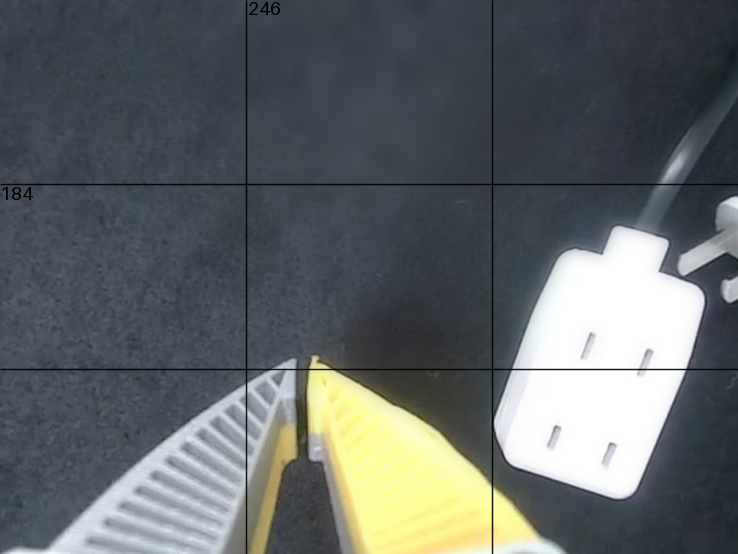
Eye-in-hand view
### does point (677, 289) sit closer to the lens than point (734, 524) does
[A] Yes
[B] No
A

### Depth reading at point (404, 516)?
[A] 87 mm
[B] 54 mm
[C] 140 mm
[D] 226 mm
A

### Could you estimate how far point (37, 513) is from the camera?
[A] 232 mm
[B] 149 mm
B

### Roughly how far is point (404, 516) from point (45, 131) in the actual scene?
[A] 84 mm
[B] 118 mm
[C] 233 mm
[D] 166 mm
B

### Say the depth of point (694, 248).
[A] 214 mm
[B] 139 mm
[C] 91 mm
B

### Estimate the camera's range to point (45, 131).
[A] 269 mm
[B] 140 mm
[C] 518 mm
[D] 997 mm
B

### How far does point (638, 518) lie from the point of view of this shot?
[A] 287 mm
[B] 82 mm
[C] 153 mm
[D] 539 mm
C

